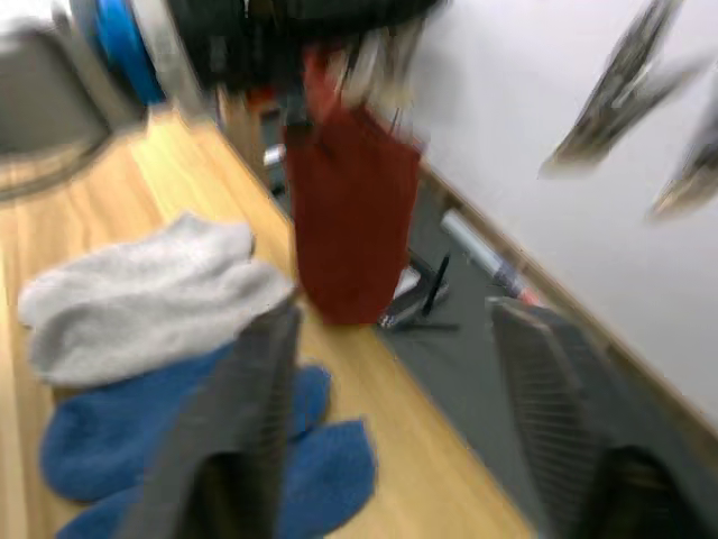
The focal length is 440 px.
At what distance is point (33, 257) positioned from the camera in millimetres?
394

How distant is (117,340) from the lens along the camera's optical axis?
31.0cm

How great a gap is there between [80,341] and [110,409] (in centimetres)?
6.6

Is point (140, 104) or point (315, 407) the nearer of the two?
point (140, 104)

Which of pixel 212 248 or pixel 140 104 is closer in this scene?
pixel 140 104

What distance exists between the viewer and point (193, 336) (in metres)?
0.32

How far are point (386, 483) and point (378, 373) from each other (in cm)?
7.5

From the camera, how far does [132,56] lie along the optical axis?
17.7 centimetres

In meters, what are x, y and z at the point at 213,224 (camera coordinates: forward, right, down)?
(0.404, -0.136, -0.039)

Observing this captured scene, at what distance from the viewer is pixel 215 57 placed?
181 mm

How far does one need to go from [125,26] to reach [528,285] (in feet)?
3.77

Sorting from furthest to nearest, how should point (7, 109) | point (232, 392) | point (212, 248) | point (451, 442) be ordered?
point (212, 248)
point (451, 442)
point (7, 109)
point (232, 392)

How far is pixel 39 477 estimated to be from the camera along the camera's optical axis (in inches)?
10.17

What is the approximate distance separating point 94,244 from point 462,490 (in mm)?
375

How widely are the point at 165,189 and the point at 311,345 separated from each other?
0.27 meters

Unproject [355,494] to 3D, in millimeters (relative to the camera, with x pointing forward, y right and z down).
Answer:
(255, -3, 134)

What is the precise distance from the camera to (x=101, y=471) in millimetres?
252

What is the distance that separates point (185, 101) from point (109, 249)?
0.24 meters

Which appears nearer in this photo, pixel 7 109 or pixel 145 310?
pixel 7 109

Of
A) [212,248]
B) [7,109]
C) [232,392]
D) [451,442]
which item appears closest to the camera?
[232,392]

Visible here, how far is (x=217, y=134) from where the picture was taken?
0.56m

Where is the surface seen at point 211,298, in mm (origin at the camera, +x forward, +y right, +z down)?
(338, -115, 25)

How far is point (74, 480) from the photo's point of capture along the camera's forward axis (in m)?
0.25
